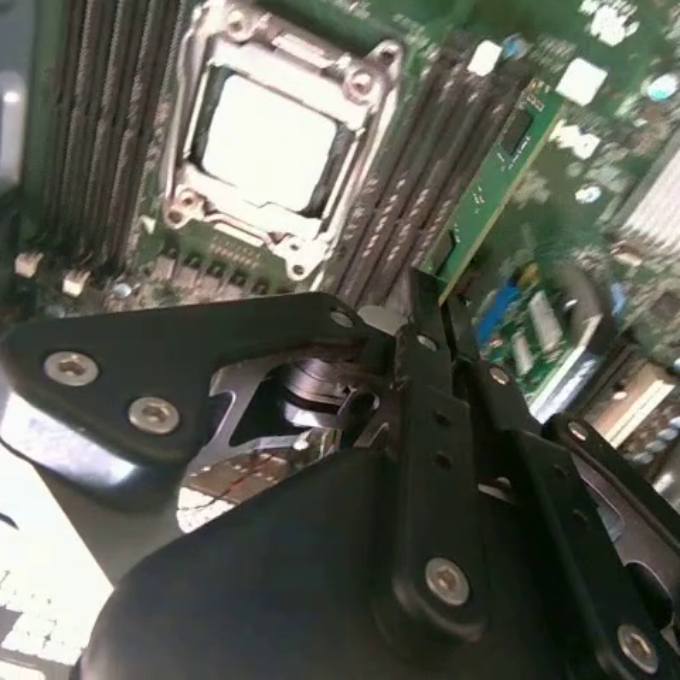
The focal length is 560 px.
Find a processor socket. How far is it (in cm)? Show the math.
Position in the image: (282, 114)
Opposite edges: (245, 241), (300, 30)
Apparent size = sqrt((300 - 245)^2 + (241 - 30)^2) = 218 px
Physical size ≈ 8.4 cm
Depth = focal length * physical size / apparent size = 560 * 8.4 / 218 = 21.6 cm
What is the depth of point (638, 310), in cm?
25.0
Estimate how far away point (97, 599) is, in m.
0.07
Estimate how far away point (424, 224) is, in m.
0.23
